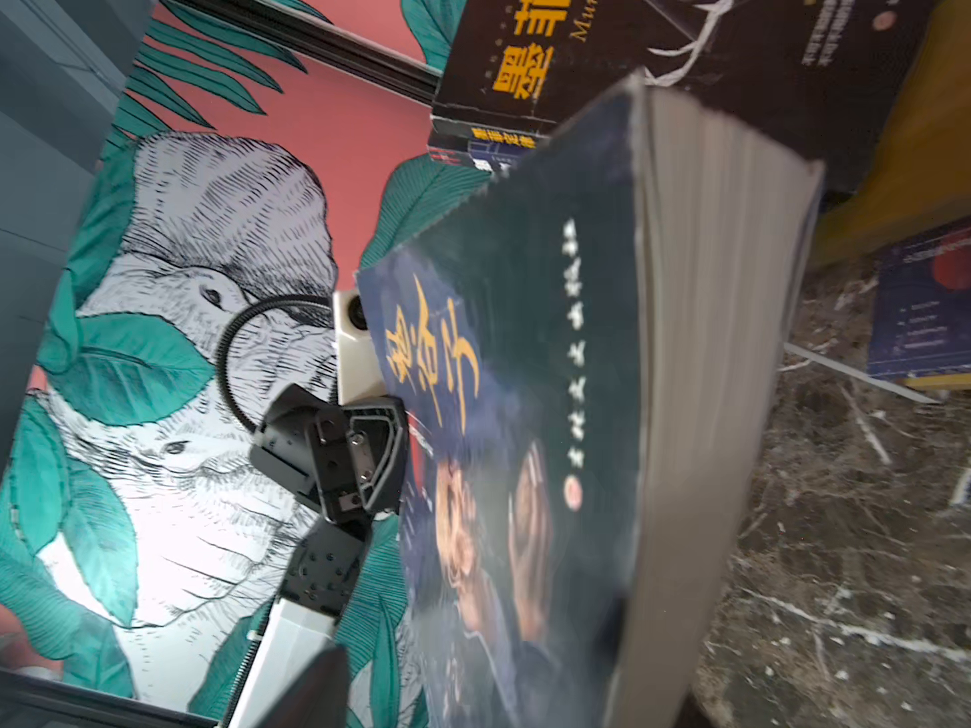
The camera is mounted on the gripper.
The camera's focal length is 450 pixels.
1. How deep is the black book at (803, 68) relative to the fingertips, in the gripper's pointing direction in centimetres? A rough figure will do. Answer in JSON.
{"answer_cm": 17}
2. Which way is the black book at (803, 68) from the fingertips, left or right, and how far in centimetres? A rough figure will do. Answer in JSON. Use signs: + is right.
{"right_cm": 14}
